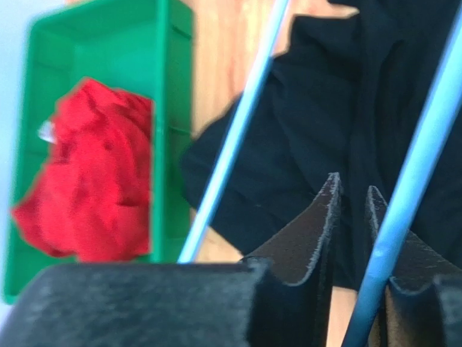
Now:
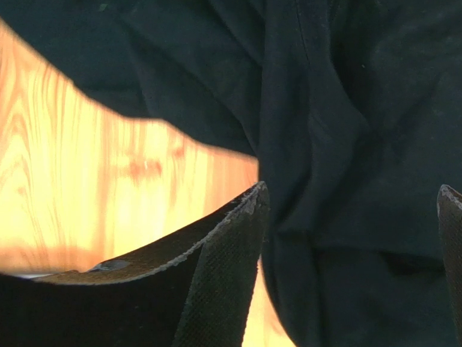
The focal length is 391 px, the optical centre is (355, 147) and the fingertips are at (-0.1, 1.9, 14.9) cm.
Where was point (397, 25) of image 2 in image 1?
[433, 192]
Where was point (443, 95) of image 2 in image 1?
out of view
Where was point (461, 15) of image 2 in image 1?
out of view
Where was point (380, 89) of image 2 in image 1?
[428, 236]
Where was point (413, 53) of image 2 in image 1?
[447, 207]
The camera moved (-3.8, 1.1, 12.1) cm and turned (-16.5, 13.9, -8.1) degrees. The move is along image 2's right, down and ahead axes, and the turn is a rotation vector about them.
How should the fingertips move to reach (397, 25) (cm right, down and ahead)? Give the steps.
Match in image 1: (433, 192)
Lens distortion: small
With the camera's turn undone = (433, 192) rotated by (16.5, -13.9, 8.1) degrees = (338, 82)
Parallax in x = 338 - 397 = -59 px
Pixels from centre = 338 - 355 = -17 px
Depth = (focal length * move right - pixels from centre * move ahead) / parallax = (391 * (-3.8) - (-17) * 12.1) / (-59) = (-1485.8 - (-205.7)) / (-59) = -1280.1 / (-59) = 21.7 cm
Right of the camera = (x - centre x) * depth / focal length = (397 - 355) * 21.7 / 391 = 2.3 cm
Down from the camera = (y - centre y) * depth / focal length = (25 - 147) * 21.7 / 391 = -6.8 cm
Offset = (right, down, depth) - fingertips = (2.3, -6.8, 21.7) - (-0.1, 1.9, 14.9) = (2.4, -8.7, 6.8) cm
Between the fingers? no
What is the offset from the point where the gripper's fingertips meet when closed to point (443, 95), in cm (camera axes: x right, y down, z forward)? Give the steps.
Match in image 1: out of view, so can't triangulate
Depth ~ 21.6 cm
Right of the camera = (x - centre x) * depth / focal length = (443 - 355) * 21.6 / 391 = 4.9 cm
Down from the camera = (y - centre y) * depth / focal length = (95 - 147) * 21.6 / 391 = -2.9 cm
Offset = (right, down, depth) - fingertips = (4.9, -2.9, 21.6) - (-0.1, 1.9, 14.9) = (5.0, -4.8, 6.7) cm
Between the fingers? no
